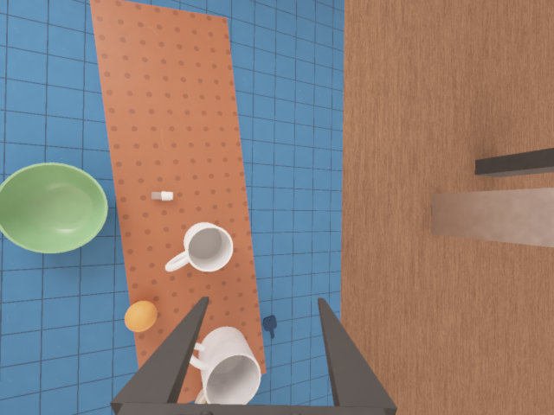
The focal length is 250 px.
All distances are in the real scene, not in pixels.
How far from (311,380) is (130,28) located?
75.4 centimetres

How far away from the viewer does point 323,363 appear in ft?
1.83

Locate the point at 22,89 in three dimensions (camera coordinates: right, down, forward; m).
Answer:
(-0.371, -0.172, 0.367)

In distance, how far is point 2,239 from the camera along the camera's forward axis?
35.9 cm

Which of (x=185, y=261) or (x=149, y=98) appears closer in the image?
(x=185, y=261)

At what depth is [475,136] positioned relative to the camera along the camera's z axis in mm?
2162

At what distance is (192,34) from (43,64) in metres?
0.23

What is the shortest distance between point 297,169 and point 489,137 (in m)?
2.56

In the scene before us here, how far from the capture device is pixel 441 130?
2.00 metres

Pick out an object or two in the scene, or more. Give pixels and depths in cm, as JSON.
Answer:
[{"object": "key", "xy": [270, 324], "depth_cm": 50.7}, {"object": "ball", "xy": [140, 316], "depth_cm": 38.2}, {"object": "mug", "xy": [203, 248], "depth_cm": 45.6}, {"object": "plug", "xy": [162, 195], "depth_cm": 42.1}, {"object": "bowl", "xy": [51, 207], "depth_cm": 37.6}]

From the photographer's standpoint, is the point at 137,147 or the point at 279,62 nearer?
the point at 137,147

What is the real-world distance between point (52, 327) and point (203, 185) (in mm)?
312

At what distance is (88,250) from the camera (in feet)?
1.30

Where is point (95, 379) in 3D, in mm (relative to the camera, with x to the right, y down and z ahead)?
(-288, 274, 400)

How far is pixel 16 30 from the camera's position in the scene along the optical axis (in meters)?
0.36

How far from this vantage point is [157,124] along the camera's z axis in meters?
0.43

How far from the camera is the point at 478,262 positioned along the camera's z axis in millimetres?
2175

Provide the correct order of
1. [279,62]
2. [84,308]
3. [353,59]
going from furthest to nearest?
[353,59], [279,62], [84,308]
